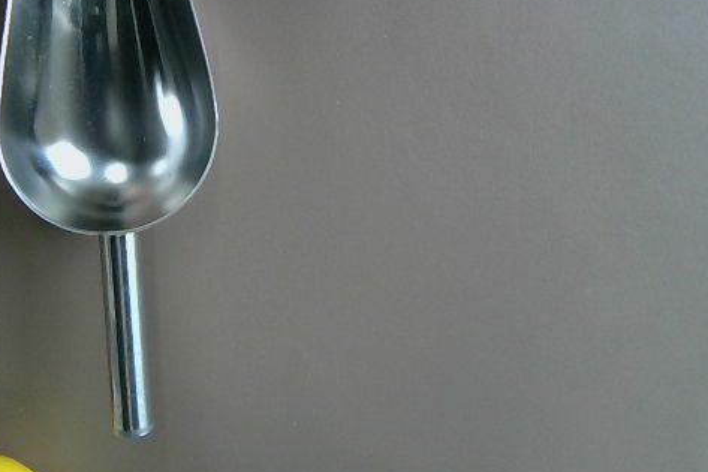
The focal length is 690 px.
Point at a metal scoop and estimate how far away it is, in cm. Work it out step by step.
Location: (104, 93)
Opposite edges: (6, 176), (204, 176)
Apparent size = 204 - 6 = 198 px
Actual size ~ 8.6 cm
Depth = focal length * actual size / apparent size = 690 * 8.6 / 198 = 30.0 cm
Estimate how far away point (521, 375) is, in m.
0.387
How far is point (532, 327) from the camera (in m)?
0.382
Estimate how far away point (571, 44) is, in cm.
35.3
